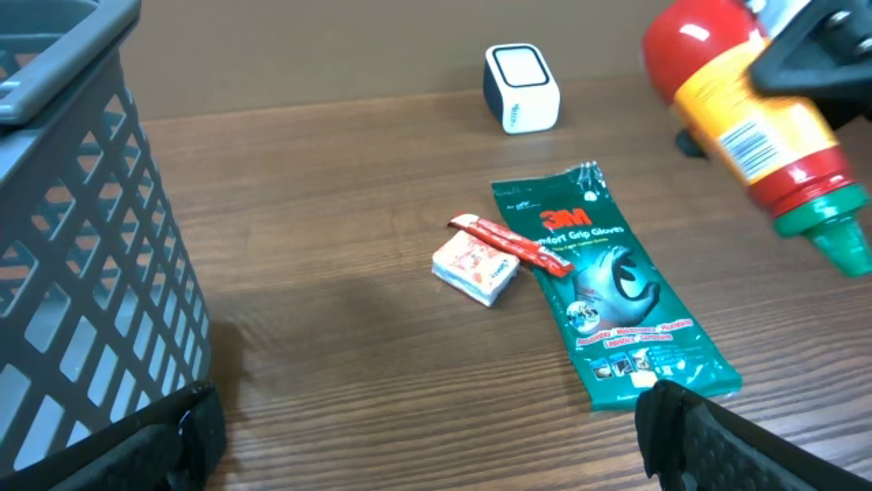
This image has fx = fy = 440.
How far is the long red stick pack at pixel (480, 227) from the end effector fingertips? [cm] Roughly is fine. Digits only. 40
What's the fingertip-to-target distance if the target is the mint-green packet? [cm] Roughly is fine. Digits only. 35
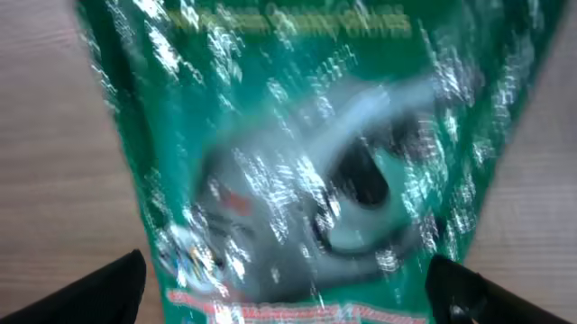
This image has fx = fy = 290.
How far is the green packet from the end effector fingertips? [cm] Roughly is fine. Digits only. 5
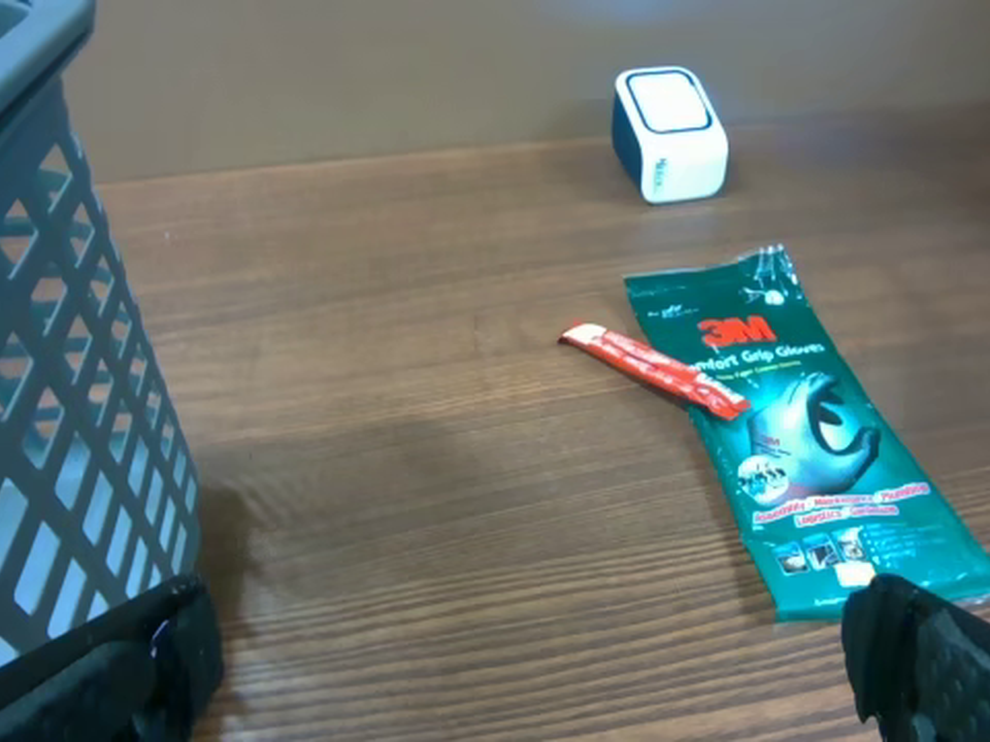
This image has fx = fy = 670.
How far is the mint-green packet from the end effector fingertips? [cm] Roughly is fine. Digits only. 34
